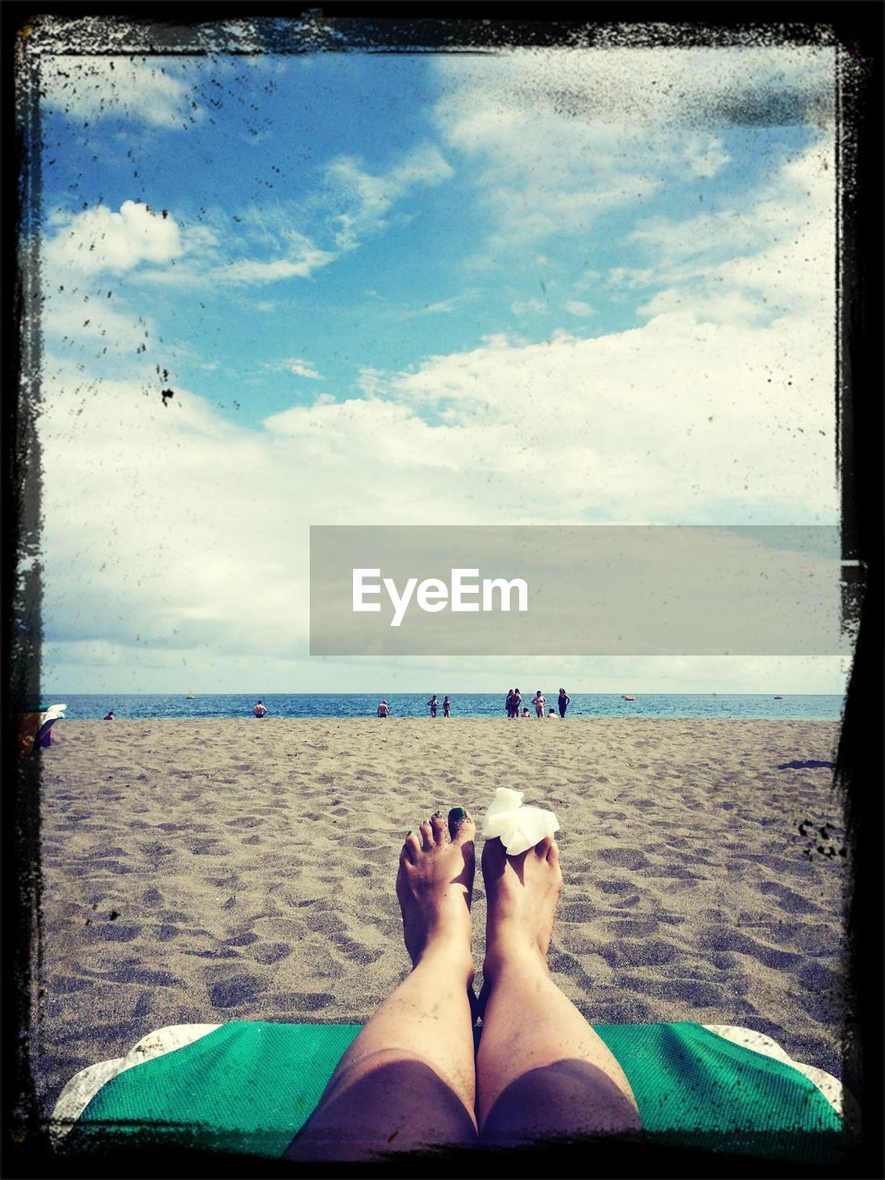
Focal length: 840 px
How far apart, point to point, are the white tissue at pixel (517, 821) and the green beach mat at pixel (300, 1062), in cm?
34.6
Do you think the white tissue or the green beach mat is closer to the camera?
green beach mat
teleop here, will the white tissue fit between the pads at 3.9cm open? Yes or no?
no
